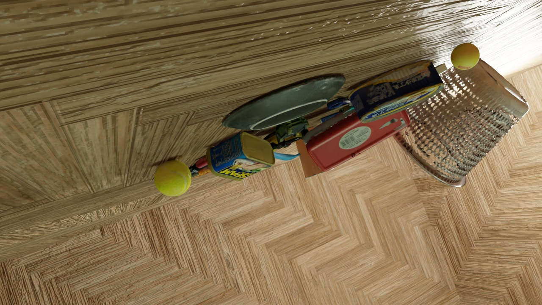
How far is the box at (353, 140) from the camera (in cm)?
78.0
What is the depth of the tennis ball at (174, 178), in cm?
69.7
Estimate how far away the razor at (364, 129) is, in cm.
81.5
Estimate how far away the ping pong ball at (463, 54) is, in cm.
59.4
